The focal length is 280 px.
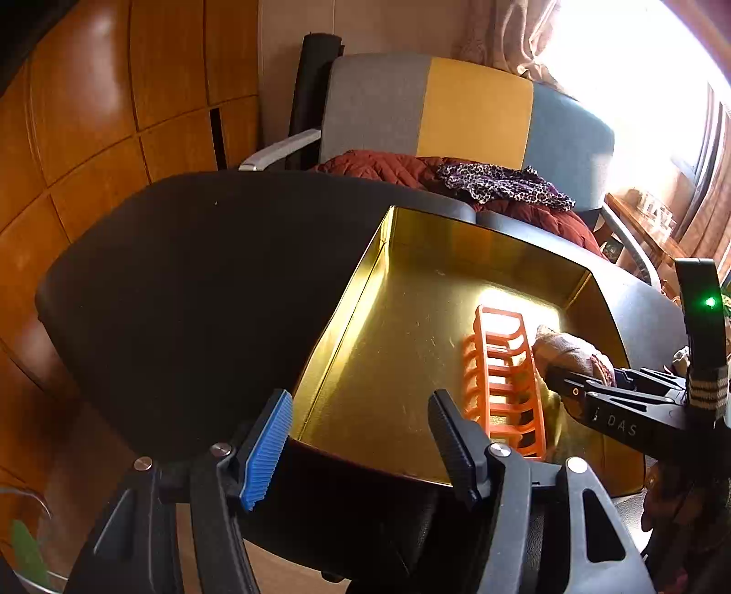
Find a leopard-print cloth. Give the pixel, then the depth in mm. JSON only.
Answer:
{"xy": [503, 183], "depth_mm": 605}

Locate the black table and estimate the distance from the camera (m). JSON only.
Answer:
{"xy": [183, 297], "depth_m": 0.281}

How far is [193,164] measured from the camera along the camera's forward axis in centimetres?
89.2

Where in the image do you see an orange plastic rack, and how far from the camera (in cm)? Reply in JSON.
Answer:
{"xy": [503, 379], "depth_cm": 20.8}

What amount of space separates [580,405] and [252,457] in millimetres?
192

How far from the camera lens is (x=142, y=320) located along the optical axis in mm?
255

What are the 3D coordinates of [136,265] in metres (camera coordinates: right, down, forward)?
(-0.339, -0.081, 0.323)

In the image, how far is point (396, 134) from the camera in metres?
0.837

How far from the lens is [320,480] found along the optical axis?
0.169 m

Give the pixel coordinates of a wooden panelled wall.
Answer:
(92, 114)

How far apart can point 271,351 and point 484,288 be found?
23.6 cm

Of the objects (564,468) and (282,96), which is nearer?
(564,468)

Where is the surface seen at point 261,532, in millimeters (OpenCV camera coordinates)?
(-66, 144, 141)

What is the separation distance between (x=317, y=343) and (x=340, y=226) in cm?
25.3

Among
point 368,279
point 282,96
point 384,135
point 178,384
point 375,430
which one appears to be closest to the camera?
point 375,430

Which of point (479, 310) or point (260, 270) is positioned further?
point (260, 270)

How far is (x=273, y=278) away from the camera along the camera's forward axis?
303mm

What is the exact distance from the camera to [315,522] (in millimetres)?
149

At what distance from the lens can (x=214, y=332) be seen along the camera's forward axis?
0.822 ft

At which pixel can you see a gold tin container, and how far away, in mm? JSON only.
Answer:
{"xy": [411, 238], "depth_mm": 324}

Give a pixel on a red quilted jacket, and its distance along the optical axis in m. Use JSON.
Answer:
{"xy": [375, 167], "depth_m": 0.716}

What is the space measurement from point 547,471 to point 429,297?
228mm

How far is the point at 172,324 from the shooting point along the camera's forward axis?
0.255 m
